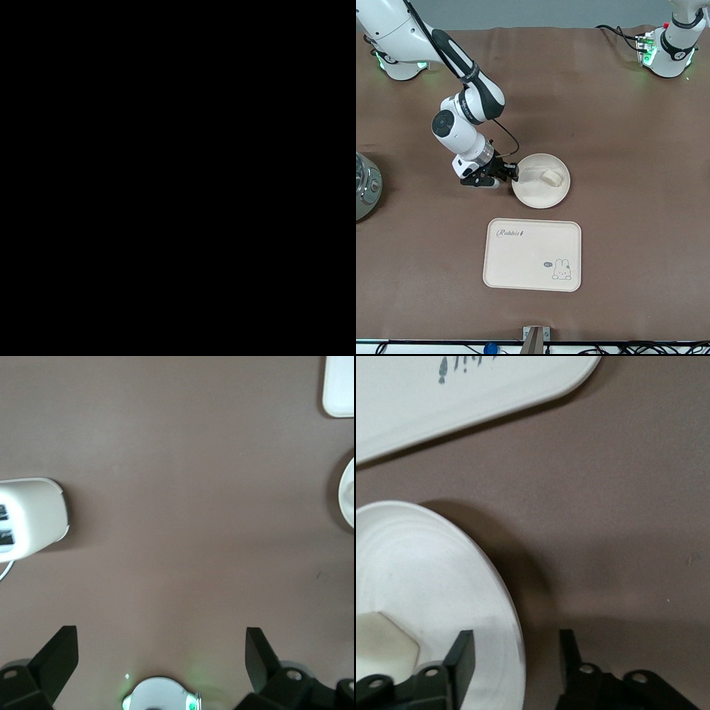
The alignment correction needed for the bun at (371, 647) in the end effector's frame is 10.9 cm left and 2.6 cm down.
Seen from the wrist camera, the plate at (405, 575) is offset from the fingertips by 9.0 cm left.
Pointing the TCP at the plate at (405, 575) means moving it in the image up.
